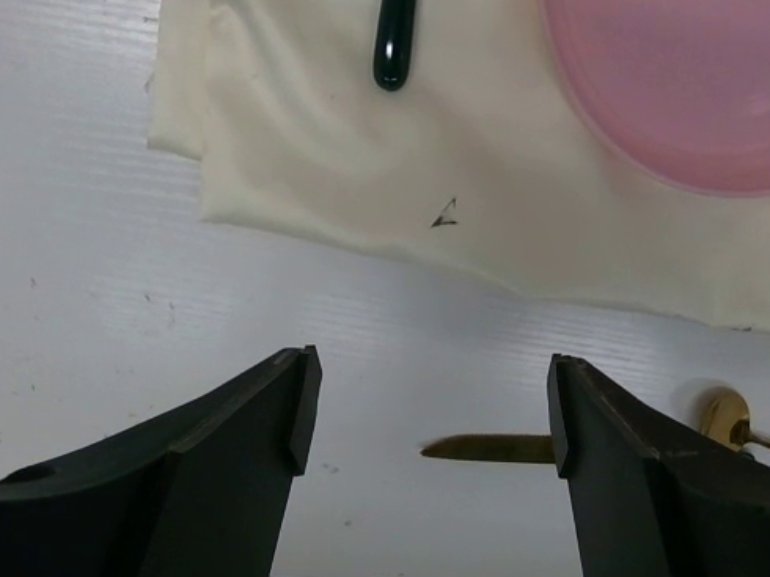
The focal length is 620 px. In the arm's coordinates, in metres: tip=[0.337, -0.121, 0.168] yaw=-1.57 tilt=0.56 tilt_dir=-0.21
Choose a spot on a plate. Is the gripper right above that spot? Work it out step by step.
Plate: pixel (745, 52)
Spot straight below the gripper: (405, 241)
Offset right in the picture ~ 0.155 m
Offset up in the picture ~ 0.079 m
Picture right, in the arm's axes = (cos(yaw), sin(yaw)) = (cos(-1.57), sin(-1.57)) = (0.001, -1.000)
Picture up, in the arm's axes = (-sin(yaw), cos(yaw)) = (1.000, 0.001)
Move = offset right * picture right + offset up * picture up = 0.155 * (0.001, -1.000) + 0.079 * (1.000, 0.001) = (0.079, -0.155) m
Goal = tip + move = (0.337, -0.121) + (0.079, -0.155) = (0.416, -0.276) m
Length of the move = sqrt(0.079**2 + (-0.155)**2) = 0.174 m
Lined up (within 0.02 m)? 0.174 >= 0.02, so no
